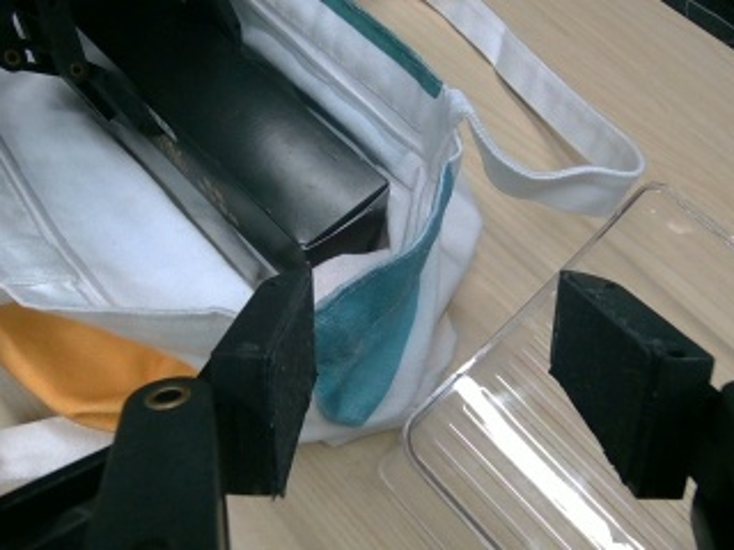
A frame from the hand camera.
What's the distance from my viewpoint to the bag near column 79, row 262? No need to be exact. Answer in a sentence.
Answer:
The bag near column 79, row 262 lies at roughly 0.21 metres from the camera.
Which is closest to the camera between the surface at column 700, row 223 and the box near column 276, row 150? Answer in a sentence.
Answer:
In this photo, of the surface at column 700, row 223 and the box near column 276, row 150, the one closer to the camera is the box near column 276, row 150.
Q: distance between the surface at column 645, row 299 and the surface at column 700, row 223? No need to be exact. Answer in a sentence.
Answer:
A straight line from the surface at column 645, row 299 to the surface at column 700, row 223 would be 0.08 metres long.
Out of the surface at column 90, row 225 and the surface at column 251, row 351, which one is the farther away? Answer in a sentence.
Answer:
Depth comparison of the surface at column 90, row 225 and the surface at column 251, row 351: the farther is the surface at column 90, row 225.
